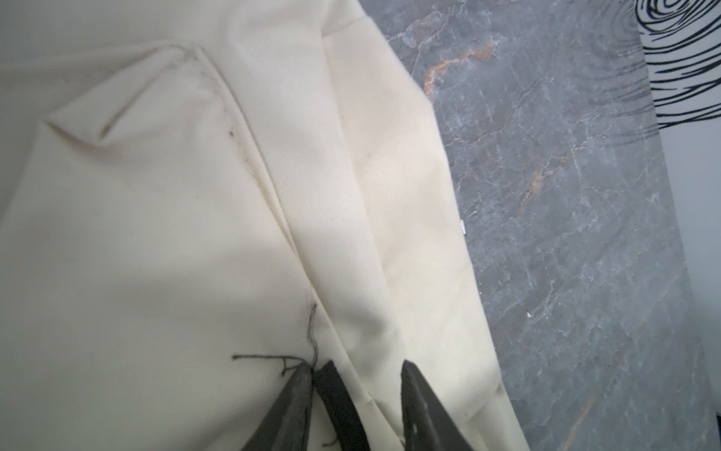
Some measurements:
foreground pick, the point at (635, 116) vs the point at (334, 135) ... the point at (334, 135)
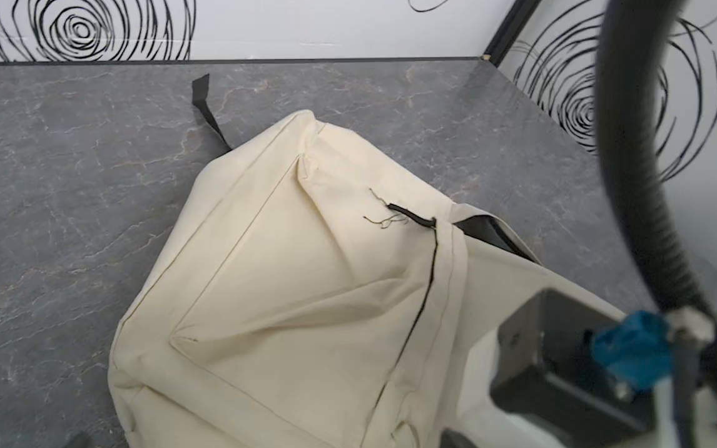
foreground pick, the point at (81, 117) vs the point at (196, 106) ... the point at (81, 117)
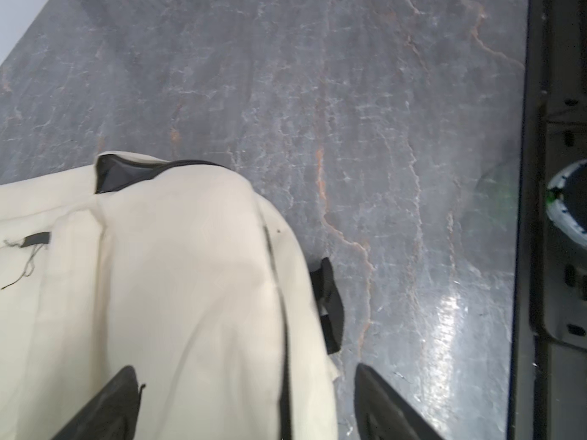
foreground pick, the point at (455, 358) vs the point at (256, 65) ... the point at (455, 358)
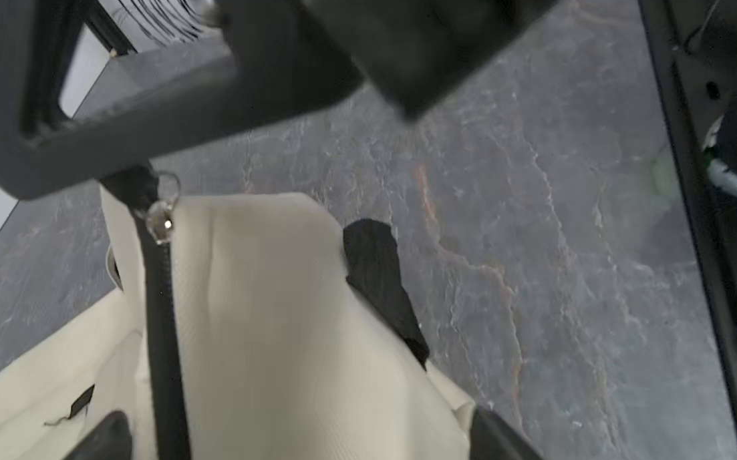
foreground pick, the point at (573, 279) vs the point at (113, 167) ... the point at (113, 167)
